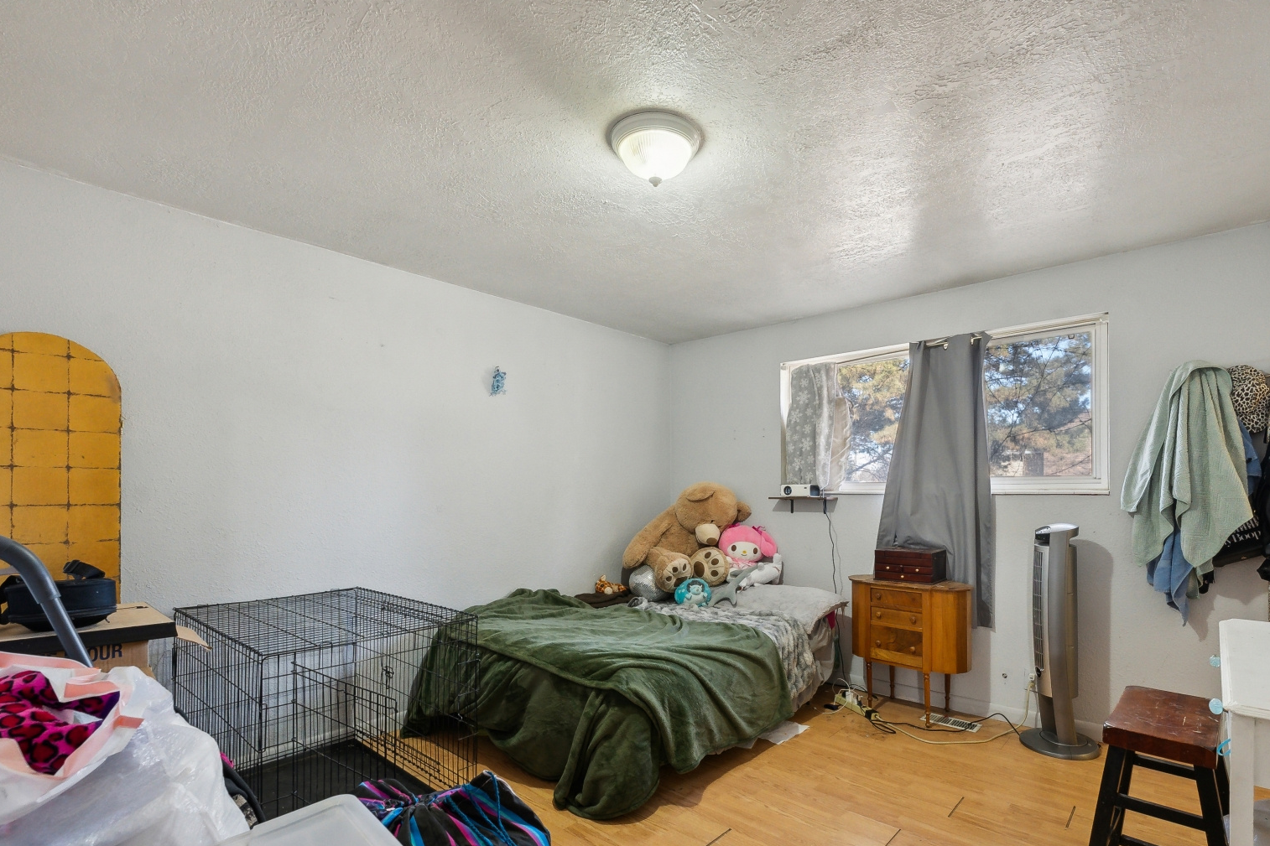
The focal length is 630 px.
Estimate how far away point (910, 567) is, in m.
3.320
